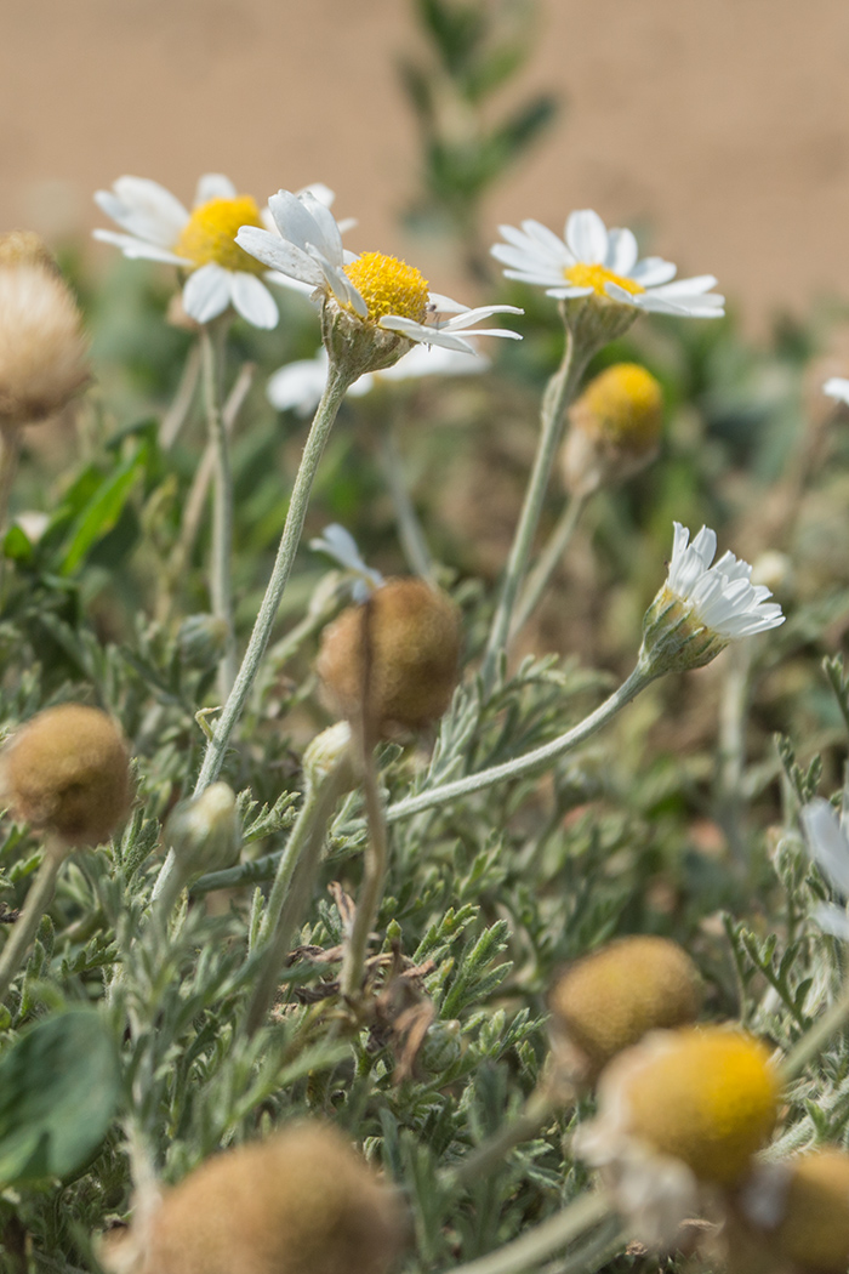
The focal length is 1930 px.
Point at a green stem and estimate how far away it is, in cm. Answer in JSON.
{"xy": [273, 591], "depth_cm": 20.1}
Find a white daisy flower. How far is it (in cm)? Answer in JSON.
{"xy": [363, 277], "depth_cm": 21.4}
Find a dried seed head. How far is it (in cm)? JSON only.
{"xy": [394, 655], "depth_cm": 17.2}
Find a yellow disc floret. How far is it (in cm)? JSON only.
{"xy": [704, 1099], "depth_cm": 15.8}
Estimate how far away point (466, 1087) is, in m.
0.21
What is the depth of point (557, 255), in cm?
26.2
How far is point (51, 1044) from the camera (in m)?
0.18
